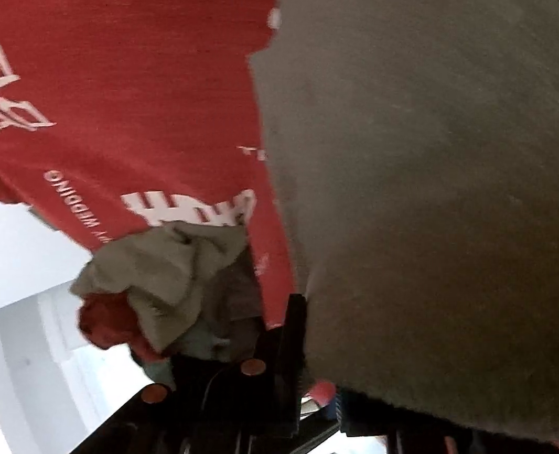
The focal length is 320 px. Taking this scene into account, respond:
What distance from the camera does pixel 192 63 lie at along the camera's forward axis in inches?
10.89

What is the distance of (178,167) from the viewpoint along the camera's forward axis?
0.495m

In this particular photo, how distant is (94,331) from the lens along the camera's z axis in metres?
0.822

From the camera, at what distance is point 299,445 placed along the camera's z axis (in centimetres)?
19.0

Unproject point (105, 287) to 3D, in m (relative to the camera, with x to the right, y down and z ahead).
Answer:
(-0.506, 0.173, 0.830)

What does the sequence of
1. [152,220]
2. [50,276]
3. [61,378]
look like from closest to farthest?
[152,220] → [50,276] → [61,378]

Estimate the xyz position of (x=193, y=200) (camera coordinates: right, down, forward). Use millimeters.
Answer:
(-169, -52, 618)

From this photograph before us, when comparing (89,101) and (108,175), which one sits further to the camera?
(108,175)

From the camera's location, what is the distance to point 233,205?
66.7 centimetres

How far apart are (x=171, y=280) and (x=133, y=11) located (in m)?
0.692

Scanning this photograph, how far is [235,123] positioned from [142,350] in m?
0.756

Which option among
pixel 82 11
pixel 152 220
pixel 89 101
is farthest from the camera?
pixel 152 220

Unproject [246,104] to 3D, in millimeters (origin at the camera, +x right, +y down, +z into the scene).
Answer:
(-41, -141, 353)

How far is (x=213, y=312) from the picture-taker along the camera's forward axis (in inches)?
31.21

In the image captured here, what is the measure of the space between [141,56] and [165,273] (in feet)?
2.039

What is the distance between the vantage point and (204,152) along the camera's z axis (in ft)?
1.485

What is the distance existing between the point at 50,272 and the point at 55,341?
145.4cm

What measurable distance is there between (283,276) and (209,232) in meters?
0.274

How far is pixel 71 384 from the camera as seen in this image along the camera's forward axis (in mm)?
2259

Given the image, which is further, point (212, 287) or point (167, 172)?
point (212, 287)

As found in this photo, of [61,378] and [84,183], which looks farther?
[61,378]

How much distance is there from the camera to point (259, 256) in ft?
2.240

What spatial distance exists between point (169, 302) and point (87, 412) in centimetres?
248.5
